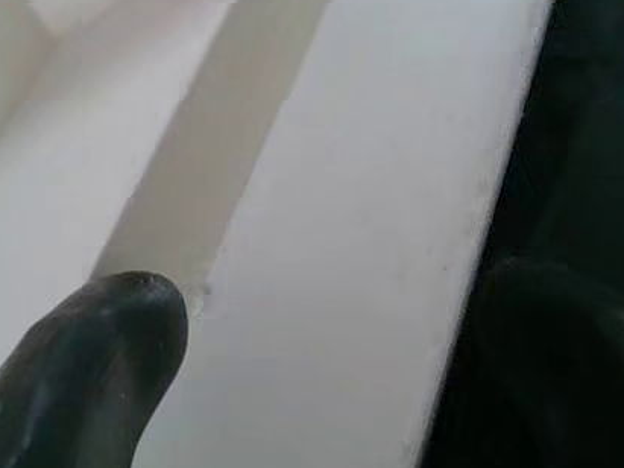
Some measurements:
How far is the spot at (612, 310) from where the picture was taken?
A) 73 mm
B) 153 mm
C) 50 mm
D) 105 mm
A) 73 mm
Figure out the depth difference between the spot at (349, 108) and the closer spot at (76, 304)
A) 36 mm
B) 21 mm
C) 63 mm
C) 63 mm
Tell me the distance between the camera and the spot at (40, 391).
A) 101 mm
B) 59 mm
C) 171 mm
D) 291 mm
B) 59 mm
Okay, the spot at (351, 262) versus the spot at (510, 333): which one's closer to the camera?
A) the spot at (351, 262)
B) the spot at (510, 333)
B) the spot at (510, 333)
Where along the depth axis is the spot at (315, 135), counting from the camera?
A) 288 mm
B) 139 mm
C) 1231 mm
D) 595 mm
B) 139 mm
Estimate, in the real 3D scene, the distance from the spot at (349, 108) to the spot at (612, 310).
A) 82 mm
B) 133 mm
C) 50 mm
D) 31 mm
A) 82 mm
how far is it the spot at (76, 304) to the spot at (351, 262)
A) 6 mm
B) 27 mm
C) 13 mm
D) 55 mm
D) 55 mm
